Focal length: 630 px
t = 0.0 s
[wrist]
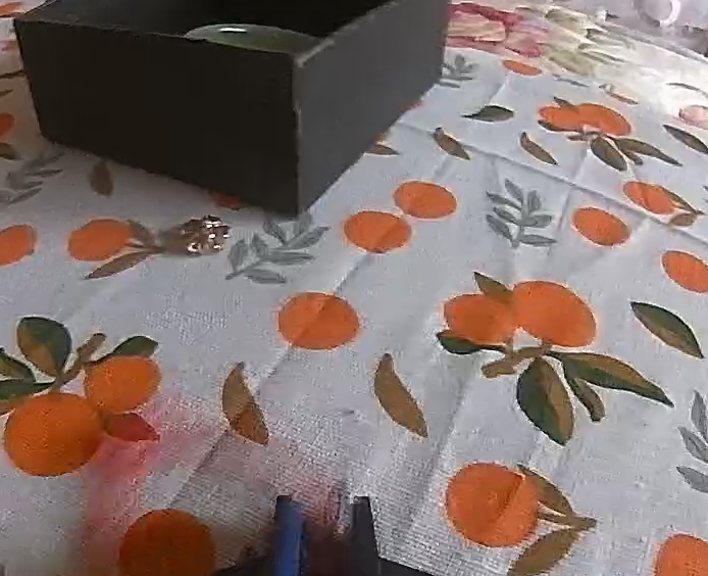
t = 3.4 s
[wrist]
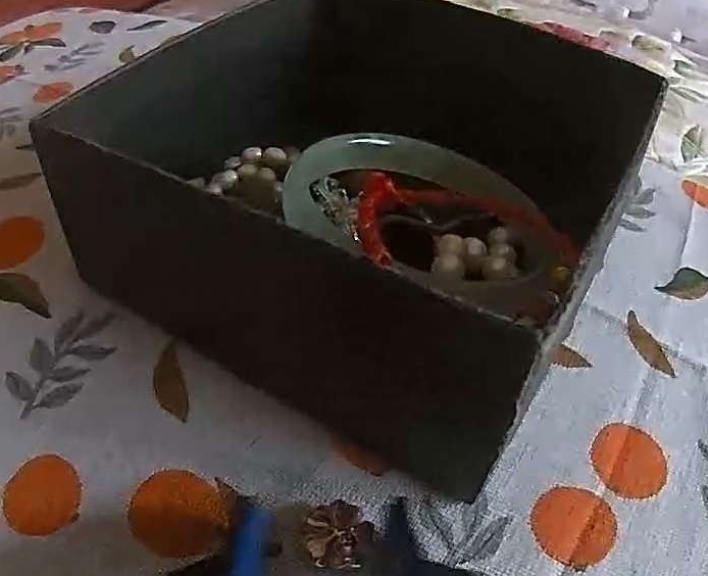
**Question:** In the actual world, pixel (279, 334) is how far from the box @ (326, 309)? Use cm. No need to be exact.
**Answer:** 2

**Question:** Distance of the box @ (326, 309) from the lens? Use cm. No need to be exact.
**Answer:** 11

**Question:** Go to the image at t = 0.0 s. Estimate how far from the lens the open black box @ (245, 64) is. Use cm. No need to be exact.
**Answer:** 17

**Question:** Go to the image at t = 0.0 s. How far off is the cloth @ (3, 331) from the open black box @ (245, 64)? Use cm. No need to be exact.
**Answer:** 10

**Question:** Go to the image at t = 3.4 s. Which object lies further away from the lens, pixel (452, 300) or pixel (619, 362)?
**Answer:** pixel (619, 362)

